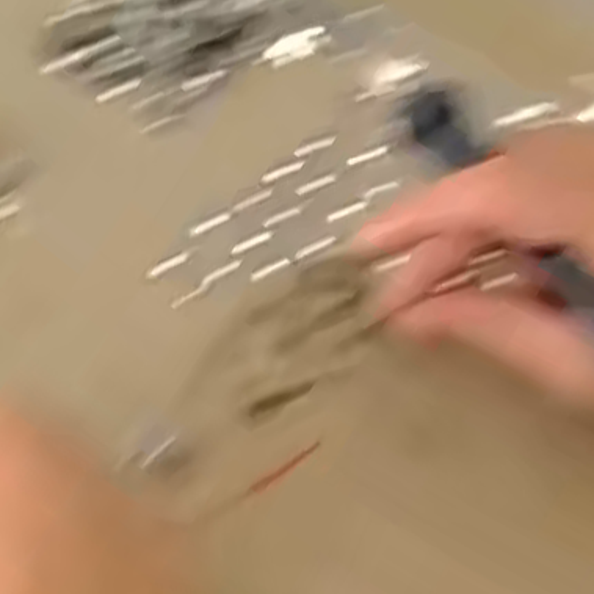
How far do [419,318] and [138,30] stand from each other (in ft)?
0.599

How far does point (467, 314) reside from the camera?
0.377 m

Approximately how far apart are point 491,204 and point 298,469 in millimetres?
104

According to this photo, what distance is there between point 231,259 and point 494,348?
0.101 metres

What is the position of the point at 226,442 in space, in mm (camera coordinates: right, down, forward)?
(-23, 48, 368)

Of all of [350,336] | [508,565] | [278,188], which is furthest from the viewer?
[278,188]

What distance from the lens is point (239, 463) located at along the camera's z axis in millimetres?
365

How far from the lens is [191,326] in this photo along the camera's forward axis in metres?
0.391

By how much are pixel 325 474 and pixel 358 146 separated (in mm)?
141

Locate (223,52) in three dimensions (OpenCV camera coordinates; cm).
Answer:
(-3.1, -10.1, 46.5)

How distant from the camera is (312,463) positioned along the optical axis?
366 mm

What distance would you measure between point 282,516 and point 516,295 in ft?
0.336

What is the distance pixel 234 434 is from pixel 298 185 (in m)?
0.114

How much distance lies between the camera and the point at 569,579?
1.151 ft

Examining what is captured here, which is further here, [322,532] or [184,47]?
[184,47]

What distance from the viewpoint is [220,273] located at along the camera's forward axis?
40.8 centimetres

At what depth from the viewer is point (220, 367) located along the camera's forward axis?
1.257 feet

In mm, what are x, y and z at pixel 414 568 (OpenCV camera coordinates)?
(37, 85, 358)

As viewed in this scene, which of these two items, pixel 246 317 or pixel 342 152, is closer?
pixel 246 317

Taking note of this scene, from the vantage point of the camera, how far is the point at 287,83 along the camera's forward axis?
460 millimetres

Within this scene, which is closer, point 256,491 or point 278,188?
point 256,491

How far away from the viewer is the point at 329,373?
38.7 cm

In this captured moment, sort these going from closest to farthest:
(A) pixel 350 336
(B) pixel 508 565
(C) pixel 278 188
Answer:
1. (B) pixel 508 565
2. (A) pixel 350 336
3. (C) pixel 278 188
